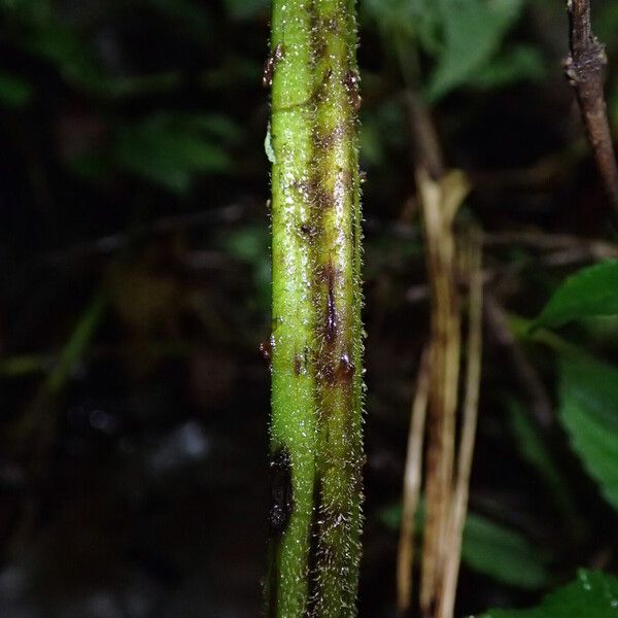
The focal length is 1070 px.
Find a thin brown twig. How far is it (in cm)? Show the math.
Location: (411, 487)
Opposite edges: (401, 615), (427, 345)
Size in pixels = √((427 − 401)² + (615 − 345)²) = 271 px
Real size ≈ 4.7 cm
Depth = focal length × real size / size in pixels = 1070 × 4.7 / 271 = 18.6 cm
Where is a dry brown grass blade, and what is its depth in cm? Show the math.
Location: (442, 368)
Opposite edges: (426, 615), (448, 173)
Size in pixels = √((448 − 426)² + (615 − 173)²) = 443 px
Real size ≈ 8.3 cm
Depth = focal length × real size / size in pixels = 1070 × 8.3 / 443 = 20.0 cm
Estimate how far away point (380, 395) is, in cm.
25.7
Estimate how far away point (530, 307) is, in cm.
25.4
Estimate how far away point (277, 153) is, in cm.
12.9
